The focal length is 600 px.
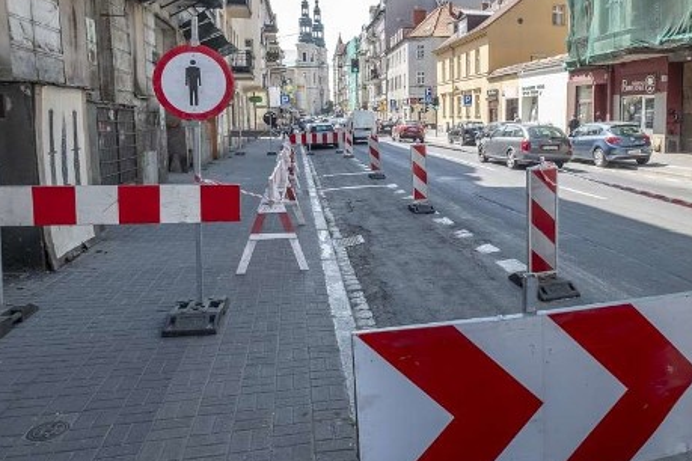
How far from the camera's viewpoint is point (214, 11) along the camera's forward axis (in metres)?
25.7

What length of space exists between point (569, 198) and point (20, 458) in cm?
1102

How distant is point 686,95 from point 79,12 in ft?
73.7

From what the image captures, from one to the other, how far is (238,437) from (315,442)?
0.45 m

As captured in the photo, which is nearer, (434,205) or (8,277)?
(8,277)

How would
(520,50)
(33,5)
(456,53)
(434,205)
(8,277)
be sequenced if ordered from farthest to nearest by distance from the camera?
(456,53) > (520,50) > (434,205) > (33,5) > (8,277)

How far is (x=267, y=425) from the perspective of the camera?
152 inches

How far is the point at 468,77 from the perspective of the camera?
49.6 metres

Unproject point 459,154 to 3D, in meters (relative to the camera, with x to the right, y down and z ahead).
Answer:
(5.47, -3.65, 28.08)

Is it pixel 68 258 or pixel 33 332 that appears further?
pixel 68 258

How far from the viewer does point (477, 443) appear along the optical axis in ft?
6.86

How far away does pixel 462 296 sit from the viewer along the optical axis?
20.3ft

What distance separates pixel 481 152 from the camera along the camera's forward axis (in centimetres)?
2293

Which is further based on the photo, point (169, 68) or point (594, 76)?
point (594, 76)

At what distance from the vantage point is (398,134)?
40279 millimetres

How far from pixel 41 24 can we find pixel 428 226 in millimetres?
6374

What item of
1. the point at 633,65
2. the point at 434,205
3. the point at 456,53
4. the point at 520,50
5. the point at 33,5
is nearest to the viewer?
the point at 33,5

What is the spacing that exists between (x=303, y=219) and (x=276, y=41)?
59930 mm

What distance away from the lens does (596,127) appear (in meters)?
20.1

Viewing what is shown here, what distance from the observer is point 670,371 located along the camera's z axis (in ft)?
7.08

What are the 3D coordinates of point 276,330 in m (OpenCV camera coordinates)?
(-0.55, 0.84, 5.48)

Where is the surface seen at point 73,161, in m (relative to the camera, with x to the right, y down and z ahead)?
(-3.42, -0.93, 8.44)

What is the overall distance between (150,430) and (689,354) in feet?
10.0
